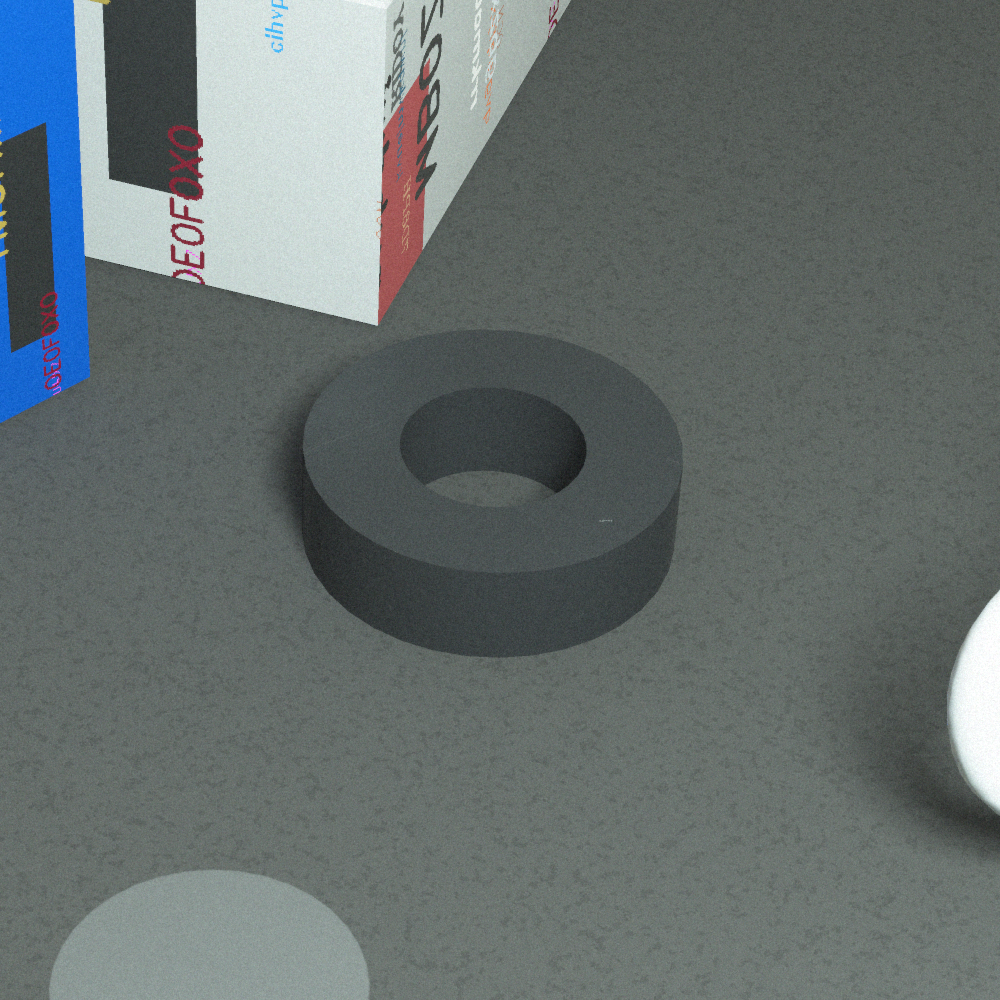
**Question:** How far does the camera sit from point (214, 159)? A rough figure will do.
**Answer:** 0.61 m

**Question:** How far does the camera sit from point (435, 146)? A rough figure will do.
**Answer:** 0.63 m

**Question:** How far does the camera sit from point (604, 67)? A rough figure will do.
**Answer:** 0.69 m

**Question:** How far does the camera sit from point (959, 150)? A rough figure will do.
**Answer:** 0.68 m

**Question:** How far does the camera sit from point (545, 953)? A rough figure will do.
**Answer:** 0.51 m

